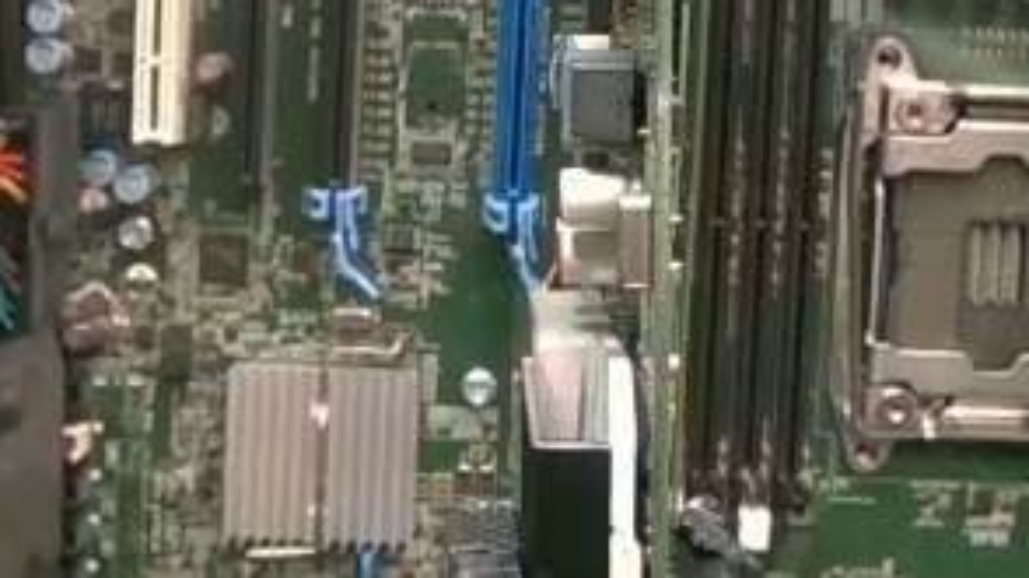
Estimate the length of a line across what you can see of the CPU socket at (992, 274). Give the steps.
True span: about 8.4 cm
Edges: (983, 439), (1003, 86)
Span in pixels = sqrt((1003 - 983)^2 + (439 - 86)^2) = 354 px
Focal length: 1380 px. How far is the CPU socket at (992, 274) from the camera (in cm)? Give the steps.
Distance = focal length * true span / span in pixels = 1380 * 8.4 / 354 = 32.7 cm
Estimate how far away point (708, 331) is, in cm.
32.3
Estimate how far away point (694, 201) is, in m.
0.322
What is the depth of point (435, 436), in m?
0.327
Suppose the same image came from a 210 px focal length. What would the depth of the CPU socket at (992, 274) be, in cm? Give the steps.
Distance = focal length * true span / span in pixels = 210 * 8.4 / 354 = 5.0 cm
